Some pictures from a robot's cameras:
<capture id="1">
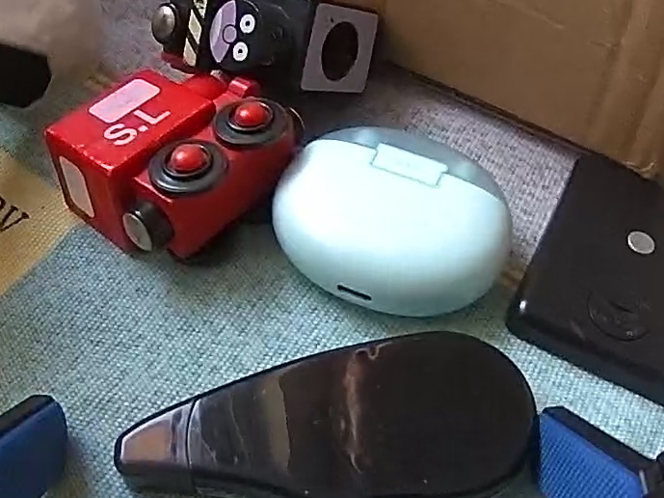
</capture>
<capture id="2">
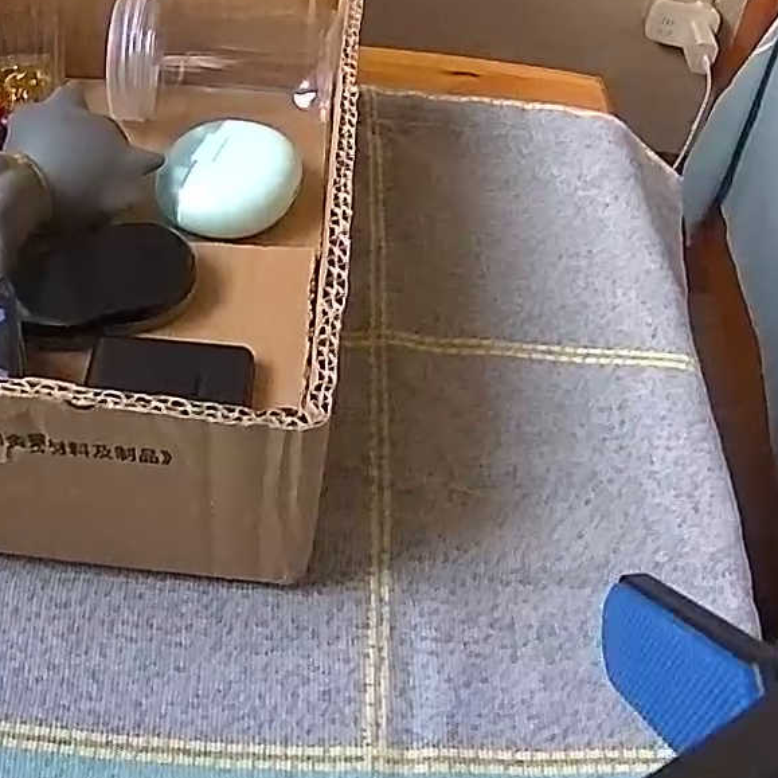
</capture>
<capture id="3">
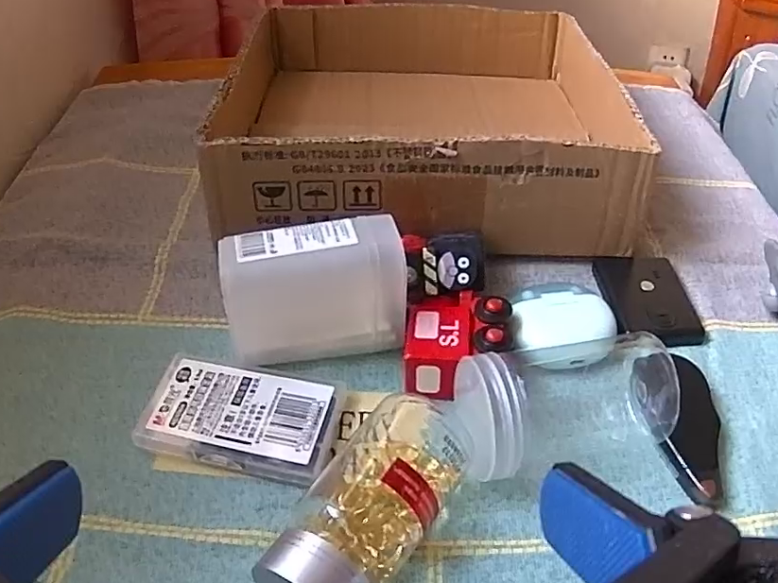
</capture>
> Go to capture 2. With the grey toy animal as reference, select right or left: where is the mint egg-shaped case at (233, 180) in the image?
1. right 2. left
1. right
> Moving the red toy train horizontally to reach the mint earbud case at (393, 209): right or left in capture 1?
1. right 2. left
1. right
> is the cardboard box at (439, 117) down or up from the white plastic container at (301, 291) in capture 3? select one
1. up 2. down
1. up
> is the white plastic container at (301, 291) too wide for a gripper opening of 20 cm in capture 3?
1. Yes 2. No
2. No
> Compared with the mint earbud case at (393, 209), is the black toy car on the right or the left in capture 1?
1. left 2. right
1. left
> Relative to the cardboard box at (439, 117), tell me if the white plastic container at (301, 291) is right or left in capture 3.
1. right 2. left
2. left
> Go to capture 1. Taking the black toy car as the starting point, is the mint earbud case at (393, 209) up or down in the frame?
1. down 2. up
1. down
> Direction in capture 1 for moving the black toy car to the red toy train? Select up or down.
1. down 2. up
1. down
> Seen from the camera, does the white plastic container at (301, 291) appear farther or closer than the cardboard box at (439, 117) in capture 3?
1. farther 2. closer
2. closer
